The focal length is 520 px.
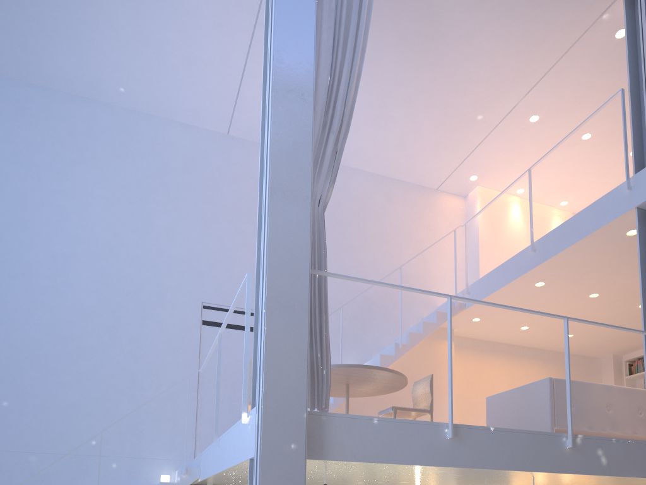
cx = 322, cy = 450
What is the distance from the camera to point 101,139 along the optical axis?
3.40 m

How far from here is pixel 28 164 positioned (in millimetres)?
3236

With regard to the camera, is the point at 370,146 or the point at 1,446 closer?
the point at 1,446

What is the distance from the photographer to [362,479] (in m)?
2.61

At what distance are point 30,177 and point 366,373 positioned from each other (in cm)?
254

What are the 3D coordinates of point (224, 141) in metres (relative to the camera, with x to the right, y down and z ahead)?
(-0.70, -2.20, 3.70)

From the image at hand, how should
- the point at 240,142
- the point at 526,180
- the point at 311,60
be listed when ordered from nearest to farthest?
the point at 311,60
the point at 240,142
the point at 526,180

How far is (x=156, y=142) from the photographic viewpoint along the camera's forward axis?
11.6 ft

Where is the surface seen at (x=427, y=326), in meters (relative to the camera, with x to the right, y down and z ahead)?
(0.74, -0.89, 3.68)

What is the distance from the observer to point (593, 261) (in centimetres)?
306

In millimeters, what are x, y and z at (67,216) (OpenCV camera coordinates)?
(-1613, -1481, 3281)

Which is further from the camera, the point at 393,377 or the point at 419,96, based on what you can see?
the point at 419,96

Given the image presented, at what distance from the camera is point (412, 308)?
4087mm

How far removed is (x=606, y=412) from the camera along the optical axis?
2660mm

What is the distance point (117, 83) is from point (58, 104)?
41 cm

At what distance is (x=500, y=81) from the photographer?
3.22 metres

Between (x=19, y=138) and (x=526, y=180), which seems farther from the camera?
(x=526, y=180)

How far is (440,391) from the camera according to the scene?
409 cm

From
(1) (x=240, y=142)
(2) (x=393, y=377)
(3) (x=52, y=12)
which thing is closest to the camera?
(2) (x=393, y=377)

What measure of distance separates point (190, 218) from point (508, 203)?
260cm

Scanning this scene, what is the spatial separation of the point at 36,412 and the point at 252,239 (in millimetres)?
1851

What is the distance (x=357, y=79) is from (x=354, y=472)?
158 cm

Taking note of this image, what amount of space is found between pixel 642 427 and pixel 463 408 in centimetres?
167
